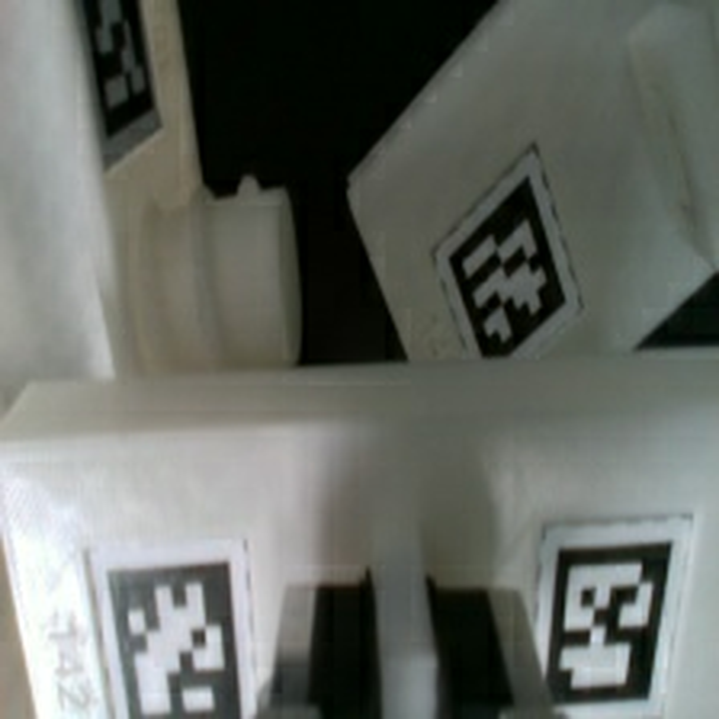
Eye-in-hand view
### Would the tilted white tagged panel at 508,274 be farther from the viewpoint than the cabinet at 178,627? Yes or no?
Yes.

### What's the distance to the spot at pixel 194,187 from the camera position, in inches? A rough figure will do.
Depth: 5in.

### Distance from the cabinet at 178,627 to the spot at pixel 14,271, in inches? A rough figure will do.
Roughly 3in.

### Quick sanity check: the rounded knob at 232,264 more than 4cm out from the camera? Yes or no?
Yes.

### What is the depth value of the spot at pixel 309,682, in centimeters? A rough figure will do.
Roughly 6cm from the viewpoint.

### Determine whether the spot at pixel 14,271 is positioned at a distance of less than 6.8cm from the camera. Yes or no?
No.

